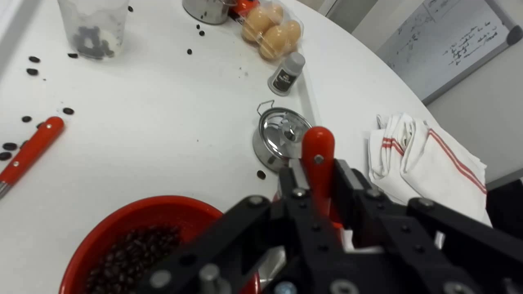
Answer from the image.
Compute the real length of the grey shaker. No need to be exact.
Answer: 8 centimetres
If I drew a straight line from the red bowl at column 171, row 212 to the red spoon at column 318, row 150, how long would it be? No need to be exact.
Answer: 19 centimetres
Does the grey shaker stretch wider than 2 centimetres?
Answer: yes
Distance from camera: which is greater, the red spoon or the grey shaker?
Answer: the grey shaker
